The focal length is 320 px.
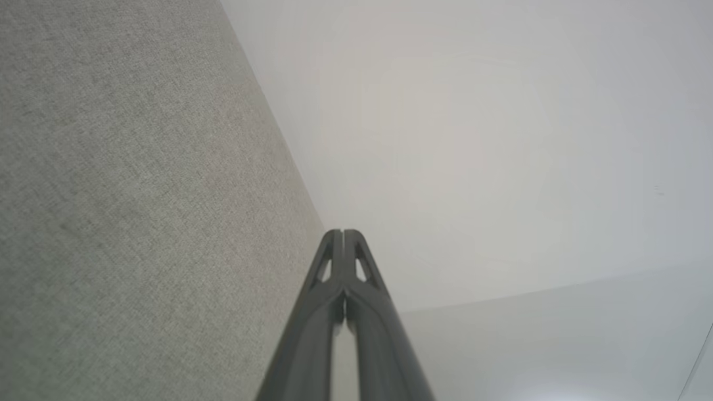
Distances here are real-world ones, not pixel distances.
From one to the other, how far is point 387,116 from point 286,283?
366mm

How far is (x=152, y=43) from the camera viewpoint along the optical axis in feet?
0.67

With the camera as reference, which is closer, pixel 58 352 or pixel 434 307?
pixel 58 352

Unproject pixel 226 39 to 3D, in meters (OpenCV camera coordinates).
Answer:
(-0.133, -0.166, 0.316)

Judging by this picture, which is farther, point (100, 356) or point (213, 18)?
point (213, 18)

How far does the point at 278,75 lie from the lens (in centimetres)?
54.7

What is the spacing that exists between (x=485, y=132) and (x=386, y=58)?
8.28 inches

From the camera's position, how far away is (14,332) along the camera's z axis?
0.11m

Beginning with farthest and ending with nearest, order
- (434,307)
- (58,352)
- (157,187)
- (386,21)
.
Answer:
1. (434,307)
2. (386,21)
3. (157,187)
4. (58,352)

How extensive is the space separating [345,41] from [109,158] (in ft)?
1.41

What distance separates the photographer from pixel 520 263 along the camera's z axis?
70.1 centimetres

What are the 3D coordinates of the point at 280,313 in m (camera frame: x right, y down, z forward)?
(-0.066, 0.099, 0.286)

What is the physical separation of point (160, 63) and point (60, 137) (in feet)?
0.32

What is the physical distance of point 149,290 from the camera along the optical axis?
0.17 meters

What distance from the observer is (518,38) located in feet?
1.48

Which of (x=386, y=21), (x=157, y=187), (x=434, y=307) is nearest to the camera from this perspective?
(x=157, y=187)

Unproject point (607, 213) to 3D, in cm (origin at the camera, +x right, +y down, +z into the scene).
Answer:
(46.7, 2.5, 59.9)

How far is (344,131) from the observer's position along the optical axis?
593 mm

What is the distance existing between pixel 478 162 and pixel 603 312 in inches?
19.54

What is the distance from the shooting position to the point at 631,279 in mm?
678

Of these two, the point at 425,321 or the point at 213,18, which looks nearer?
the point at 213,18

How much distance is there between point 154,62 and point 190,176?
8.0cm

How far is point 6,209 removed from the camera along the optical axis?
0.12 meters
